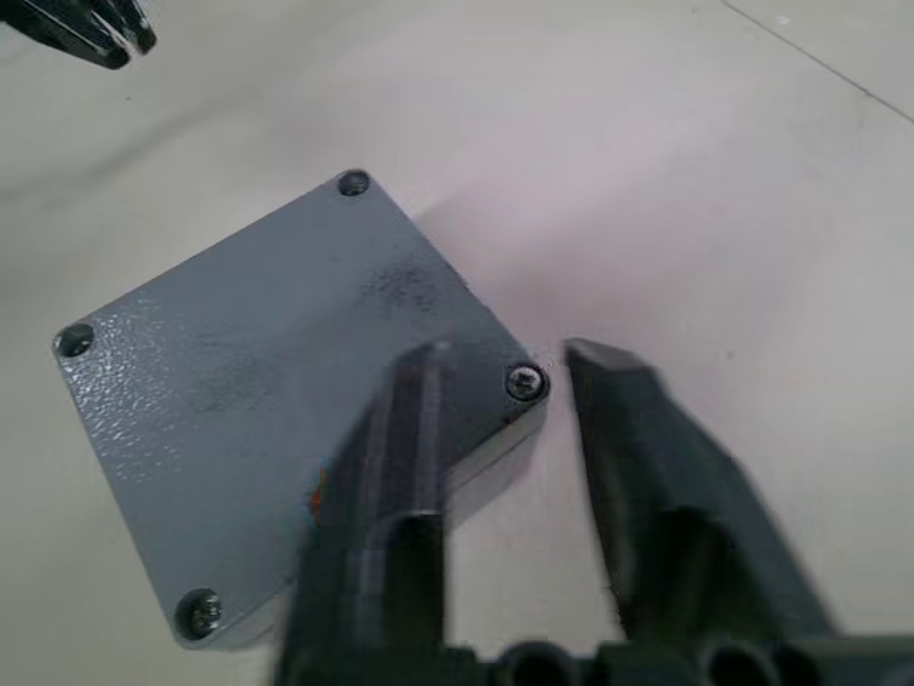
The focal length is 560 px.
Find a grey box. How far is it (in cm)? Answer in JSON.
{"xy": [220, 379], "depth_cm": 10.9}
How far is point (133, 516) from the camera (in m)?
0.097
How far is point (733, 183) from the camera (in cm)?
18.7
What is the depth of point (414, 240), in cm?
12.4
